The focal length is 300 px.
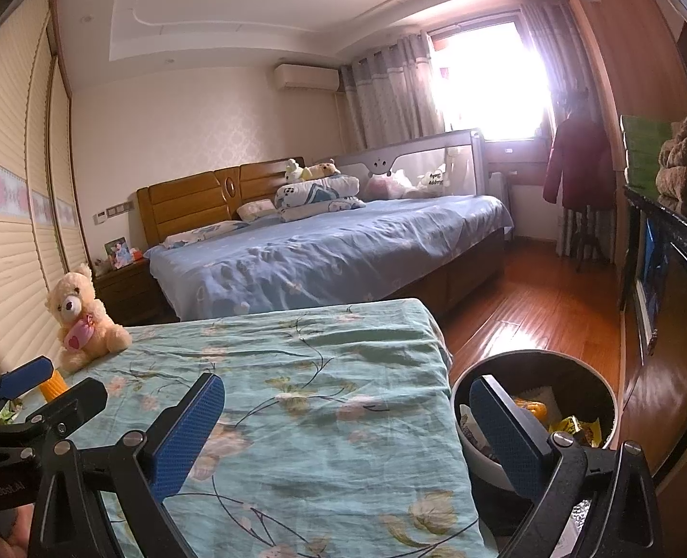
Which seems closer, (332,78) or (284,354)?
(284,354)

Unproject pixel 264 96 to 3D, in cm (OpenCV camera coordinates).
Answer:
(-83.2, -193.3, 261.3)

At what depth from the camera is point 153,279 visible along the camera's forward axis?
5.952 feet

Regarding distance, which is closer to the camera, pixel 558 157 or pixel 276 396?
pixel 276 396

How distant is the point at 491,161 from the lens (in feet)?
7.553

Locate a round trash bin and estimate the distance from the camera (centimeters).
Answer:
[586,393], 24.0 centimeters

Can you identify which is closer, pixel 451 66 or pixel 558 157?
pixel 558 157

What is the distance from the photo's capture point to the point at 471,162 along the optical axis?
173.1 cm

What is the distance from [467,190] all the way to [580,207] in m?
0.887

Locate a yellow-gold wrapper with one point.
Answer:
[572, 427]

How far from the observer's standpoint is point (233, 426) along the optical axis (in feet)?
0.862

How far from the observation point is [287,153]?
2.869m

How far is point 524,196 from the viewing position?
2162mm

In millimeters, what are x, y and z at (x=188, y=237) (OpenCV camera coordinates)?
(-1132, -310, 1942)

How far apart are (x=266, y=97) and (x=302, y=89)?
1.649 feet

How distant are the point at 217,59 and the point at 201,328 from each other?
114.63 inches

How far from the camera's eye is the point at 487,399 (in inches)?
3.50

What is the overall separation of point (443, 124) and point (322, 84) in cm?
148.3

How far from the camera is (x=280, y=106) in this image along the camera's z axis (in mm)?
2749
